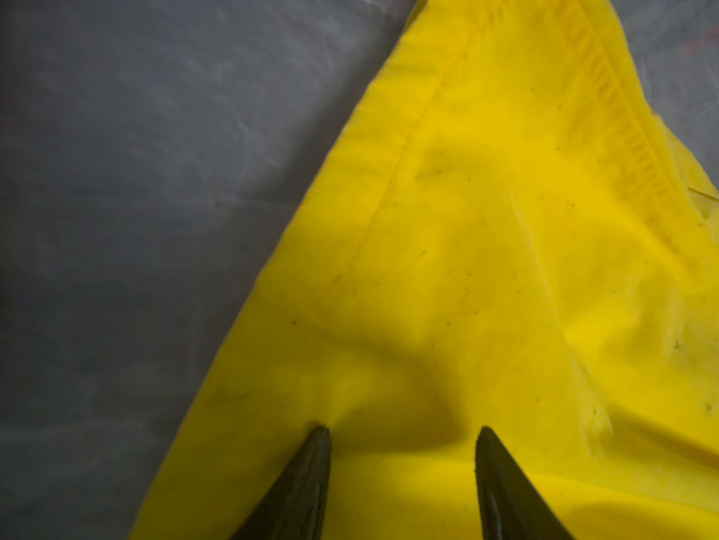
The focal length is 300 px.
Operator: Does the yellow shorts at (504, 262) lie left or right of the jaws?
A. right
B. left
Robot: A.
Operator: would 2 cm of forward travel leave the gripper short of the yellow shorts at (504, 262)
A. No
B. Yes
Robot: B.
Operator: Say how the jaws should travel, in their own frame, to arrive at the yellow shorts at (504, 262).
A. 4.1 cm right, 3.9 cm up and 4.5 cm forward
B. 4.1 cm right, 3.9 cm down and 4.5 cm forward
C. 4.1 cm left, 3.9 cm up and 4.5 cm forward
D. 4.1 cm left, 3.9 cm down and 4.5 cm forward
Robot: A.
